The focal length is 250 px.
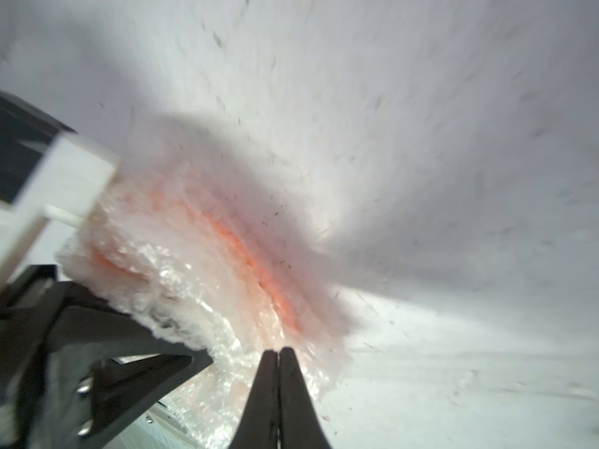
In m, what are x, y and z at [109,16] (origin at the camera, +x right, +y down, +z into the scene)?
(-0.077, -0.079, 0.094)

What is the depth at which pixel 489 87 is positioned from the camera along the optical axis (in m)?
0.07

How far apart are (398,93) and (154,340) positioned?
129 mm

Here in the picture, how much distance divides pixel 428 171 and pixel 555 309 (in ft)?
0.18

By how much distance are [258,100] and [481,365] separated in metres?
0.12

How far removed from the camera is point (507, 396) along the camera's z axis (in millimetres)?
105

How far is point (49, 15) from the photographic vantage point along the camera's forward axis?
10.5 cm

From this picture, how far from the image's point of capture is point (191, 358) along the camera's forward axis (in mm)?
119

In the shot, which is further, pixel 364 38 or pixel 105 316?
pixel 105 316

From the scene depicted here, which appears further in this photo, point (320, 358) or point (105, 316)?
point (320, 358)

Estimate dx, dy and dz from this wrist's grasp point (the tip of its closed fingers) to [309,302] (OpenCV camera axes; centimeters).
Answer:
(1.3, -1.5, 2.7)

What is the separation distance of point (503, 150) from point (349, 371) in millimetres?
110

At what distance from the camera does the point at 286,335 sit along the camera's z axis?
0.424 ft

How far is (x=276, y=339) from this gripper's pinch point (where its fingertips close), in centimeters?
3.1

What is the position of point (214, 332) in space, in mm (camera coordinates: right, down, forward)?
(-40, 47, 114)

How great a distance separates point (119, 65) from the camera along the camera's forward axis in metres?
0.10

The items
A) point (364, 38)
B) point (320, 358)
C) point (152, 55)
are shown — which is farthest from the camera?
point (320, 358)

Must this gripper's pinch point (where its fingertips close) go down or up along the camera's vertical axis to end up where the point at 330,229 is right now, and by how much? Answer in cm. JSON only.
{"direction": "up", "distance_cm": 4.8}

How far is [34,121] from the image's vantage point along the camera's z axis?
0.07m

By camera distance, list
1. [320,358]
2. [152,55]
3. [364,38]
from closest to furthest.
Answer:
1. [364,38]
2. [152,55]
3. [320,358]

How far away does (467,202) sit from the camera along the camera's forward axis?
0.08 meters

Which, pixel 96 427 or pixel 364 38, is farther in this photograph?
pixel 96 427

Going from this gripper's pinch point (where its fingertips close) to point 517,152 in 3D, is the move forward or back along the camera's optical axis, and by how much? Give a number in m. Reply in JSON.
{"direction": "back", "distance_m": 0.022}

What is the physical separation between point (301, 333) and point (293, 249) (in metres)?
0.04

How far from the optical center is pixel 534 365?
0.10 m

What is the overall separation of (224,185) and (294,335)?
7.9 cm

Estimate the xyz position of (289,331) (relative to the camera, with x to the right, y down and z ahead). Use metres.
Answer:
(-0.006, 0.051, 0.130)
